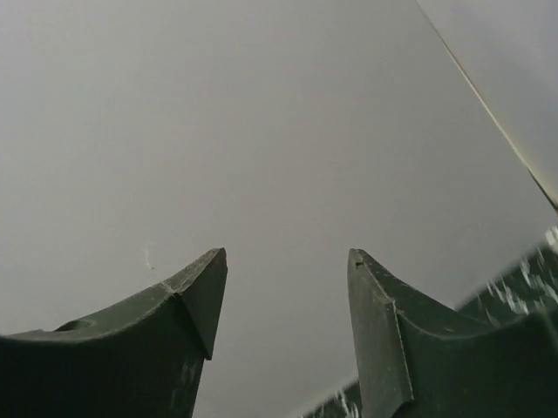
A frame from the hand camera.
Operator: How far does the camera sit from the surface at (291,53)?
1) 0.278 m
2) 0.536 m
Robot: 2
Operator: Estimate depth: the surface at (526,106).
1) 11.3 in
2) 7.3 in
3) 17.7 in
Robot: 3
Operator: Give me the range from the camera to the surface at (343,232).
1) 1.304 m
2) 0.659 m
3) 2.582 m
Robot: 2
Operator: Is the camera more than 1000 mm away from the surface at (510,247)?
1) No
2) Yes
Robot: 1
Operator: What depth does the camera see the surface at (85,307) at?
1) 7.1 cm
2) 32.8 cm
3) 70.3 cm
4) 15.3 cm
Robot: 3
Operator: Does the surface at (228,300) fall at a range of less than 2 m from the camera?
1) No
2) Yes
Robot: 2
